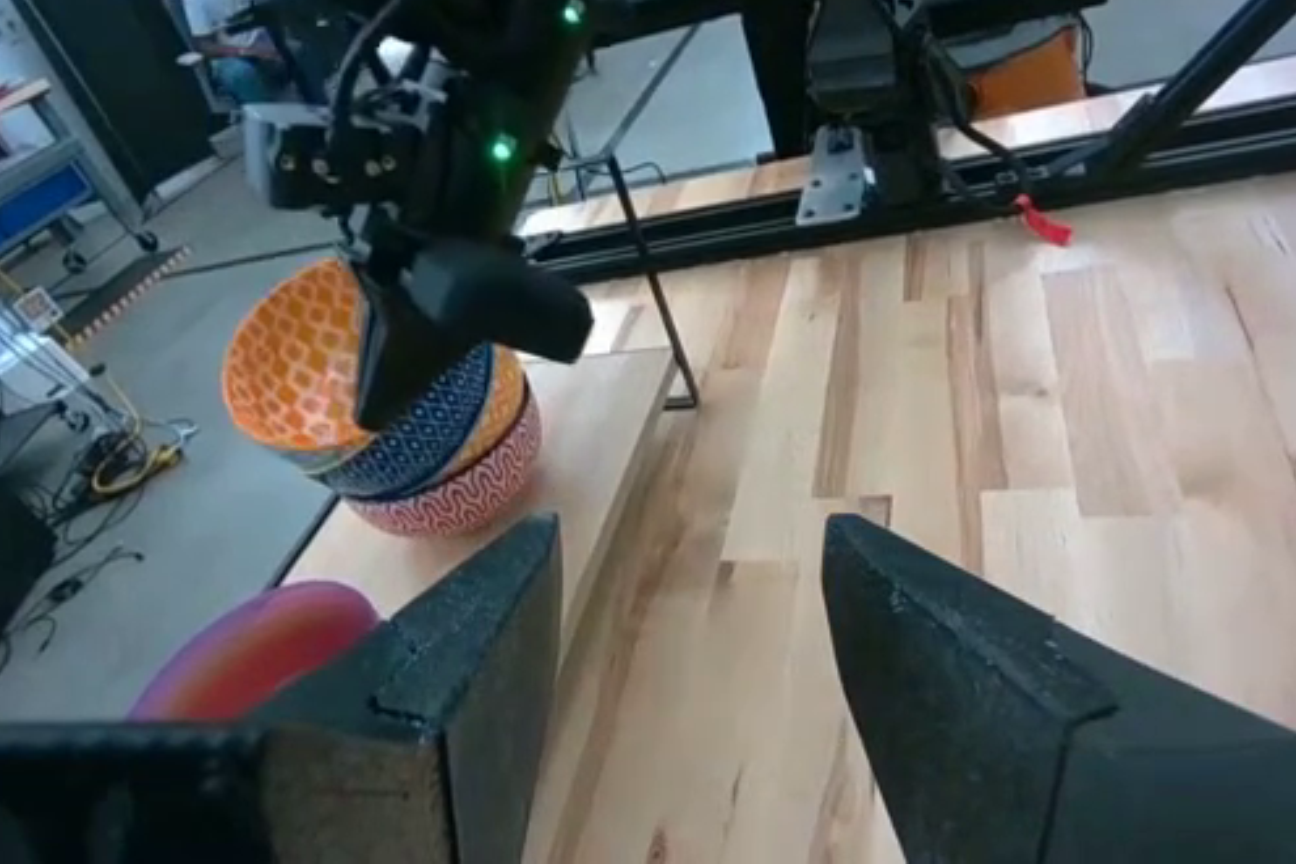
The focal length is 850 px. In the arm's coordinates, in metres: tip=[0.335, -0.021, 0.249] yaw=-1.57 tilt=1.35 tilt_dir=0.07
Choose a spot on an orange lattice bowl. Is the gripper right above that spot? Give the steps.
Orange lattice bowl: pixel (291, 352)
Spot straight below the gripper: below the image
Offset right in the image ≈ -0.204 m
Offset up in the image ≈ 0.282 m
Image right, in the arm's axes = (cos(yaw), sin(yaw)) = (cos(-1.57), sin(-1.57)) = (0.001, -1.000)
Image up, in the arm's axes = (-sin(yaw), cos(yaw)) = (1.000, 0.001)
Move = offset right × image right + offset up × image up = -0.204 × (0.001, -1.000) + 0.282 × (1.000, 0.001) = (0.282, 0.204) m
Goal = tip + move = (0.335, -0.021) + (0.282, 0.204) = (0.617, 0.183) m
Distance to move = √(0.282² + 0.204²) = 0.348 m
Lined up (within 0.02 m)? 0.348 ≥ 0.02, so no
